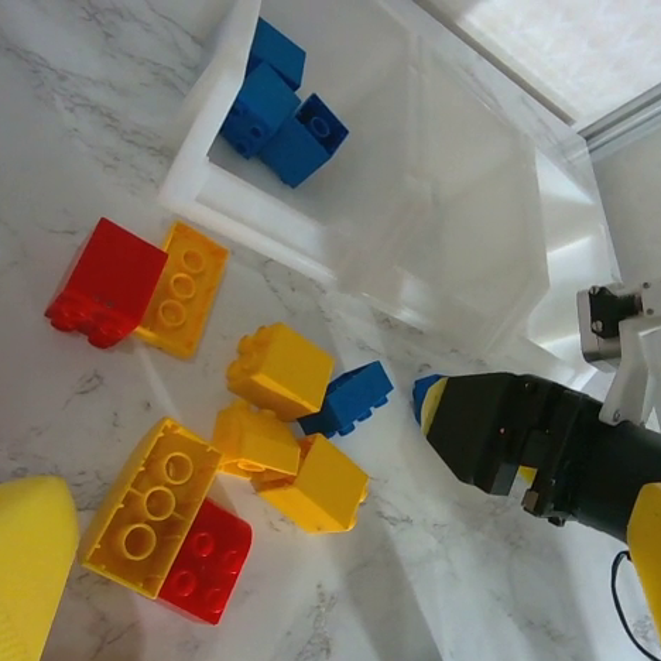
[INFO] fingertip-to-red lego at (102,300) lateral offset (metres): left 0.10
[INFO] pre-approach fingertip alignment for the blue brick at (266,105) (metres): left 0.05, up 0.03
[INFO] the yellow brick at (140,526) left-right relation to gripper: left
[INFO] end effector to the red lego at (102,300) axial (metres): 0.13
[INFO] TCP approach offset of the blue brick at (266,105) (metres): 0.26
